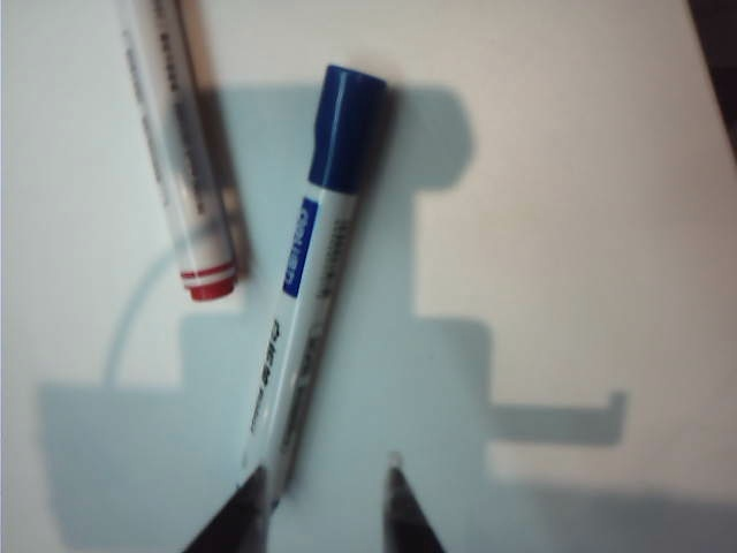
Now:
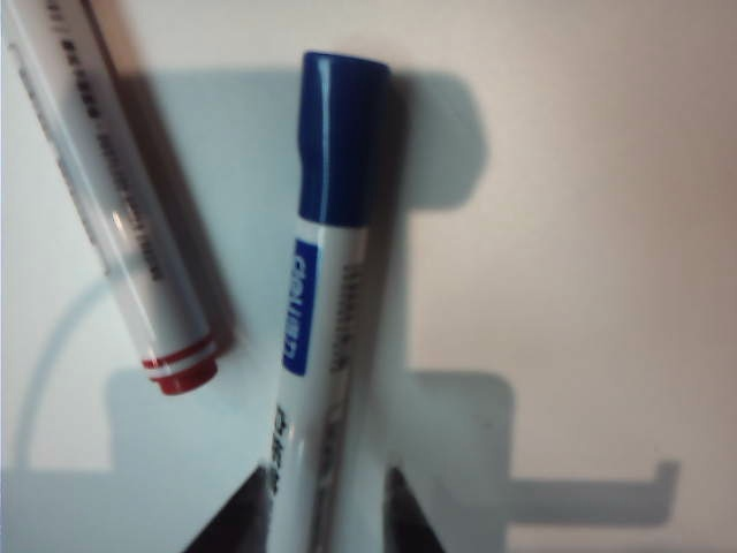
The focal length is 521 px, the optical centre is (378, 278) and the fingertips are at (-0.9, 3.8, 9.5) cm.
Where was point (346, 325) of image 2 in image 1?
[331, 264]
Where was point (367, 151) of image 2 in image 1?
[363, 139]
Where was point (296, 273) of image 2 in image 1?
[300, 222]
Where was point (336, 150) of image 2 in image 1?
[341, 136]
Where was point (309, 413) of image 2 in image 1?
[297, 328]
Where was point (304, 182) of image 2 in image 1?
[315, 156]
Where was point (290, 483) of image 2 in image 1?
[278, 378]
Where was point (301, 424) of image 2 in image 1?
[290, 335]
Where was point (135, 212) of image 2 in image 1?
[191, 162]
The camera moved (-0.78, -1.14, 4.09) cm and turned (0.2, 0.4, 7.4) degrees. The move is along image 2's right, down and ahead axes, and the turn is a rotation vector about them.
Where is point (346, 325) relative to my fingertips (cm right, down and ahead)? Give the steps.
Same point in image 1: (331, 264)
Lens distortion: small
Without the rotation = (331, 264) rotated by (-0.2, -0.4, -7.4) degrees = (326, 272)
Disparity in y = 272 - 325 = -53 px
Pixels from centre = 272 - 278 = -6 px
Depth = (focal length · move down - pixels from centre · move ahead) / disparity = (521 · (-1.14) - (-6) · 4.09) / (-53) = (-593.94 - (-24.54)) / (-53) = -569.4 / (-53) = 10.7 cm
Right of the camera = (x - centre x) · depth / focal length = (346 - 378) · 10.7 / 521 = -0.7 cm
Down from the camera = (y - centre y) · depth / focal length = (325 - 278) · 10.7 / 521 = 1.0 cm
From the fingertips = (right, down, depth) - fingertips = (-0.7, 1.0, 10.7) - (-0.9, 3.8, 9.5) = (0.2, -2.8, 1.2) cm
Would the fingertips close on that exact spot? no
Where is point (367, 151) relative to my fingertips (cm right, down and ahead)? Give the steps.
Same point in image 1: (363, 139)
Lens distortion: small
Without the rotation = (363, 139) rotated by (-0.2, -0.4, -7.4) degrees = (342, 144)
Disparity in x = 342 - 367 = -25 px
Pixels from centre = 342 - 378 = -36 px
Depth = (focal length · move right - pixels from centre · move ahead) / disparity = (521 · (-0.78) - (-36) · 4.09) / (-25) = (-406.38 - (-147.24)) / (-25) = -259.14 / (-25) = 10.4 cm
Right of the camera = (x - centre x) · depth / focal length = (367 - 378) · 10.4 / 521 = -0.2 cm
Down from the camera = (y - centre y) · depth / focal length = (151 - 278) · 10.4 / 521 = -2.5 cm
From the fingertips = (right, down, depth) - fingertips = (-0.2, -2.5, 10.4) - (-0.9, 3.8, 9.5) = (0.7, -6.3, 0.9) cm
Would the fingertips close on that exact spot? no
